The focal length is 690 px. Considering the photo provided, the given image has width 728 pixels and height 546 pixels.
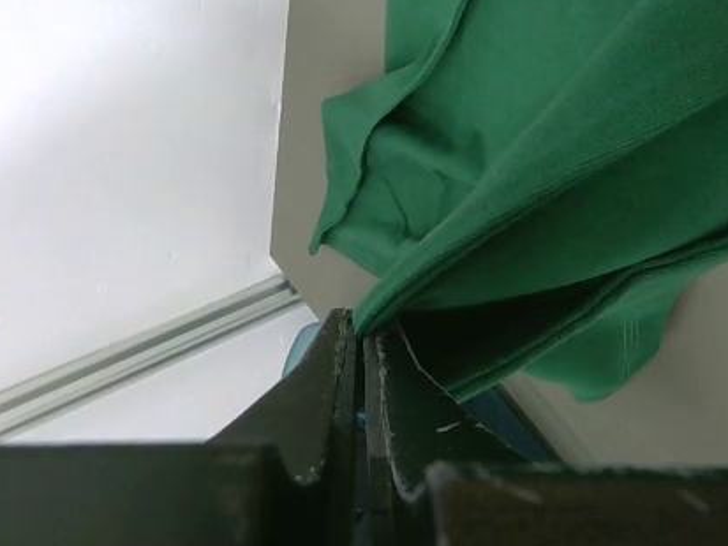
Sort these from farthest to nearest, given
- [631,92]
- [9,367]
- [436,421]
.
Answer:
[9,367]
[631,92]
[436,421]

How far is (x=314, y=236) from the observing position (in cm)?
54.7

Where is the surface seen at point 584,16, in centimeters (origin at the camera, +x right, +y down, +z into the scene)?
(9.2, -10.7, 28.2)

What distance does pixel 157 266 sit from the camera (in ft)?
1.956

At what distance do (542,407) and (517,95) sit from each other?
0.183 m

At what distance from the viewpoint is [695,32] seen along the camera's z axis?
135mm

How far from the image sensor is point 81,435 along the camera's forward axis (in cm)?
60.2

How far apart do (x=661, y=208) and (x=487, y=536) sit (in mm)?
135

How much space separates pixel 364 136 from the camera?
1.307 feet

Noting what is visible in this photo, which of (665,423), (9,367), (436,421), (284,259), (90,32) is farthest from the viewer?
(284,259)

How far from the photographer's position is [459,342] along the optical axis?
14.9cm

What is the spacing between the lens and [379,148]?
40.2cm

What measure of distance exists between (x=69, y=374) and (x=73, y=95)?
0.280 meters

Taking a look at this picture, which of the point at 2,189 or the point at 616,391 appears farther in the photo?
the point at 2,189

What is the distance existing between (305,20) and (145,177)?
169 millimetres

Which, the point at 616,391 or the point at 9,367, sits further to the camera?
the point at 9,367

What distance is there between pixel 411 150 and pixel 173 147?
21.8 cm

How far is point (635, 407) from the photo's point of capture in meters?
0.346

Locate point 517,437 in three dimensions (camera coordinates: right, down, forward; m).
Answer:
(0.092, 0.098, 0.418)

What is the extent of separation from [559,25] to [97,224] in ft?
1.226

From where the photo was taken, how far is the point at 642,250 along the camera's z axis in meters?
0.150

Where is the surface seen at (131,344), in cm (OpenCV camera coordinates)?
(-21.6, 6.6, 63.9)

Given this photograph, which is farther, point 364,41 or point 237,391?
point 237,391
